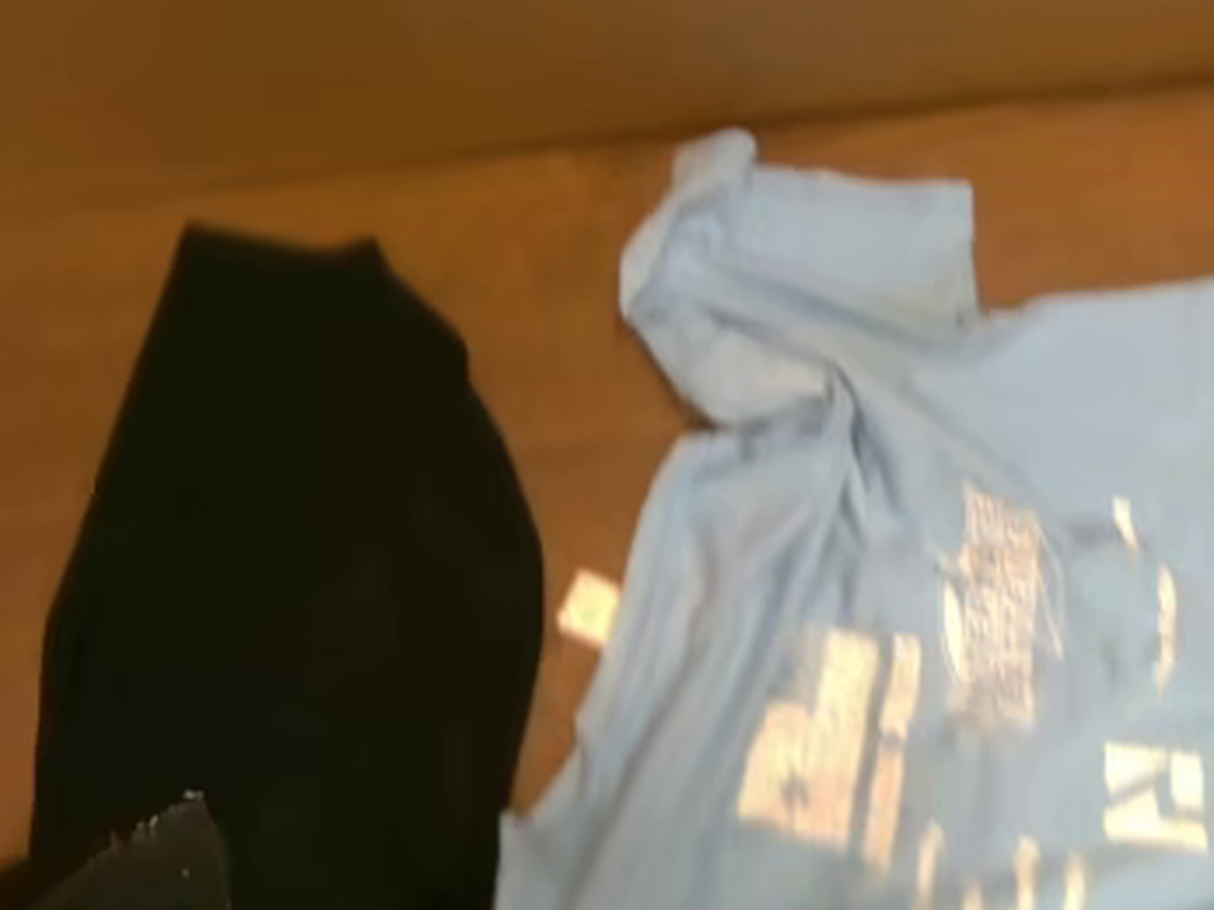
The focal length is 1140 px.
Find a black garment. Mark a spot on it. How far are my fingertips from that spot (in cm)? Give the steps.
Where the fingertips would meet: pixel (758, 857), depth ≈ 9.5 cm
Black garment: pixel (295, 614), depth ≈ 51.6 cm
Forward = object depth - fingertip depth = 51.6 - 9.5 = 42.1 cm
Right of the fingertips ≈ -21.5 cm
Down from the fingertips ≈ 3.9 cm
Straight-line distance = sqrt(forward^2 + right^2 + down^2) = sqrt(42.1^2 + (-21.5)^2 + 3.9^2) = 47.4 cm
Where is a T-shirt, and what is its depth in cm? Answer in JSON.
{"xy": [1142, 575], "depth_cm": 51.8}
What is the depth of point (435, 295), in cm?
57.8
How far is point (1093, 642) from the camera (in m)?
0.509
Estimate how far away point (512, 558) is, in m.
0.526
